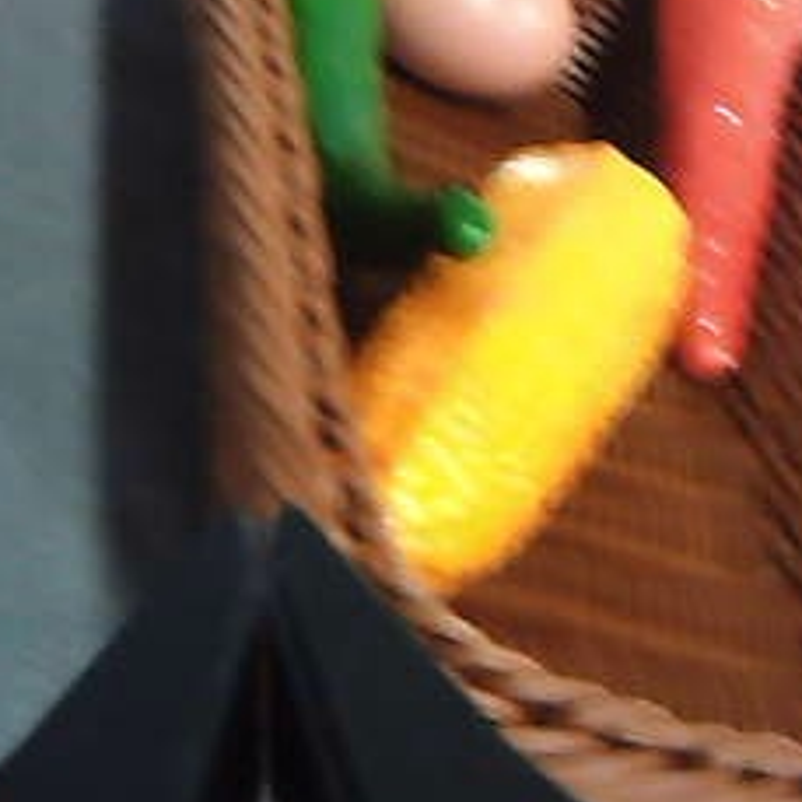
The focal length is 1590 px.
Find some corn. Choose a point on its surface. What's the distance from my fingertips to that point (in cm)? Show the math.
Where the fingertips would meet: pixel (276, 552), depth ≈ 12.3 cm
Corn: pixel (513, 351), depth ≈ 27.1 cm
Ahead = object depth - fingertip depth = 27.1 - 12.3 = 14.8 cm
Right of the fingertips ≈ 4.1 cm
Down from the fingertips ≈ 0.1 cm
Straight-line distance = sqrt(ahead^2 + right^2 + down^2) = sqrt(14.8^2 + 4.1^2 + 0.1^2) = 15.4 cm
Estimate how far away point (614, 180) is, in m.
0.327
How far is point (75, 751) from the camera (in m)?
0.085
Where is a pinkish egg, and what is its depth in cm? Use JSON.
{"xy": [474, 8], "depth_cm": 40.0}
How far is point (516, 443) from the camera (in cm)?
26.1
